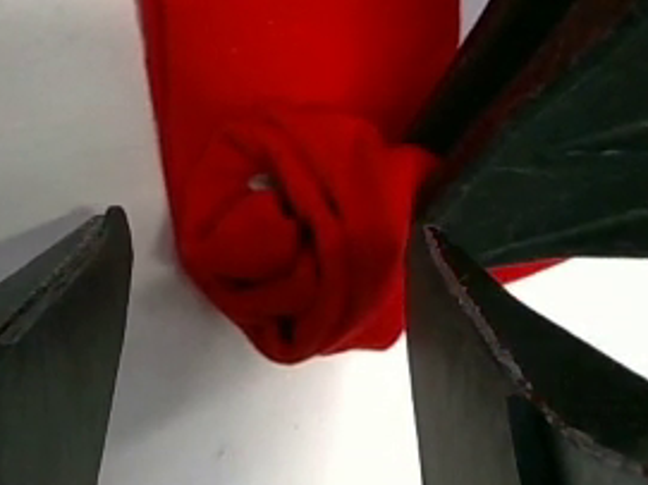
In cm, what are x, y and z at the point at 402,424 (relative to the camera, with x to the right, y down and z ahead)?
(1.9, 4.3, 23.2)

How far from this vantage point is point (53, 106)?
14.8cm

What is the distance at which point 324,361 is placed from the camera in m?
0.207

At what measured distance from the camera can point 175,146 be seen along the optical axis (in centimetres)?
16.5

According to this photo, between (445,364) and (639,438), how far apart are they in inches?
1.69

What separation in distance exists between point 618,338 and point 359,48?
6.40 inches

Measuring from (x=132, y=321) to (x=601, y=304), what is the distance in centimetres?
17.4

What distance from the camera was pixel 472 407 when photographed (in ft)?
0.315

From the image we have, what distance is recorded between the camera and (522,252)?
0.569ft

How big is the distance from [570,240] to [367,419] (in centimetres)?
7.3

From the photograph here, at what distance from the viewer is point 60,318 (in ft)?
0.357

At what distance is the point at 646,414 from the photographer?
0.257ft

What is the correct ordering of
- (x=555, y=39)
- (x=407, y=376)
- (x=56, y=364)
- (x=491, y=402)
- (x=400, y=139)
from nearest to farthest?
(x=491, y=402) → (x=56, y=364) → (x=555, y=39) → (x=400, y=139) → (x=407, y=376)

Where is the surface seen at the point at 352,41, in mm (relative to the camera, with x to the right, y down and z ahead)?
(6, -41, 188)

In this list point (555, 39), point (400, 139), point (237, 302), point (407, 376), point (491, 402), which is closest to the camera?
point (491, 402)

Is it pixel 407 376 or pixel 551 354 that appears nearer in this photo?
pixel 551 354

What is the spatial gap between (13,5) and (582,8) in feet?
0.288

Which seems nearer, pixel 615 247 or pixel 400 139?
pixel 615 247

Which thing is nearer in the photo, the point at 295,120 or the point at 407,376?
the point at 295,120

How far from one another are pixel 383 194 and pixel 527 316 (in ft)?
0.222

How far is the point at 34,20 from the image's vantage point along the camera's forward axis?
143mm

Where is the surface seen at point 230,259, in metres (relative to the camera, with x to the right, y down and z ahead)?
(-0.016, 0.003, 0.166)

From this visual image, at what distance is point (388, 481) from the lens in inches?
9.15
